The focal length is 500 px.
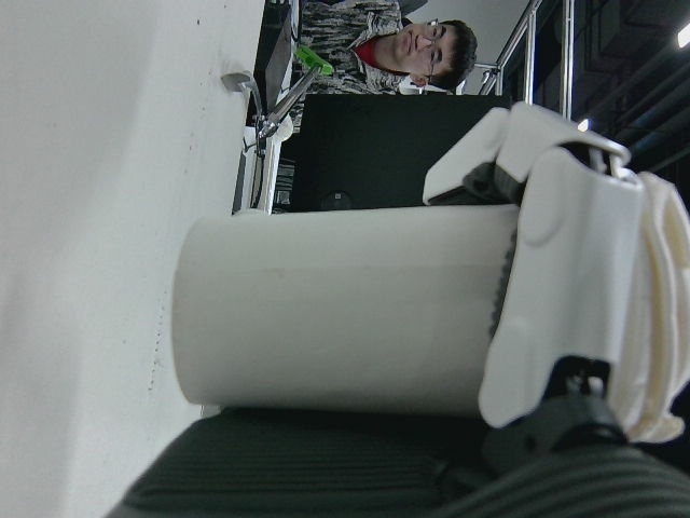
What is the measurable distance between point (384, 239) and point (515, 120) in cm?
4.6

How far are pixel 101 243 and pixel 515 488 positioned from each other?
0.726 ft

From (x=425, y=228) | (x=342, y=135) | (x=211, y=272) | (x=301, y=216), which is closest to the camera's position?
(x=425, y=228)

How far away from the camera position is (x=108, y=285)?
25.7 cm

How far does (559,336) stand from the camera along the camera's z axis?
9.5 centimetres

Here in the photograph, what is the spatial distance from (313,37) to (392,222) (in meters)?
1.546

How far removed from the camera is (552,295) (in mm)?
97

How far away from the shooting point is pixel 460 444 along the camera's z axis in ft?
0.397

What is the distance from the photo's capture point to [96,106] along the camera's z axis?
0.226 m

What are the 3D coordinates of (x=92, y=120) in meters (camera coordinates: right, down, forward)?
(-0.114, -0.064, 0.223)

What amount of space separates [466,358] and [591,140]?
0.213 ft

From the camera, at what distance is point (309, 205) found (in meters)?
0.742

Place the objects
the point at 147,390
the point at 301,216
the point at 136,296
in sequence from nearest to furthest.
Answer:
the point at 301,216, the point at 136,296, the point at 147,390

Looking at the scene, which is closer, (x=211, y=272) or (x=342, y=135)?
(x=211, y=272)

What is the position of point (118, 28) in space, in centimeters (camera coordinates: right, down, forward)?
(-10.9, -11.1, 23.7)

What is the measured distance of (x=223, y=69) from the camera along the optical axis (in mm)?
416

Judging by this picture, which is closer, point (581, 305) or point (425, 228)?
point (581, 305)

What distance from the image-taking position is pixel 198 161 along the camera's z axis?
37.8 cm

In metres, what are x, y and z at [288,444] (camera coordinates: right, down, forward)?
(-0.013, 0.042, 0.115)

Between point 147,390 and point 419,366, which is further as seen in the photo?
point 147,390

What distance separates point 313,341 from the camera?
15.9 centimetres

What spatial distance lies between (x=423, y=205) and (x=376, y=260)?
594mm

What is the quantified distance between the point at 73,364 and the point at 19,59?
0.430 feet
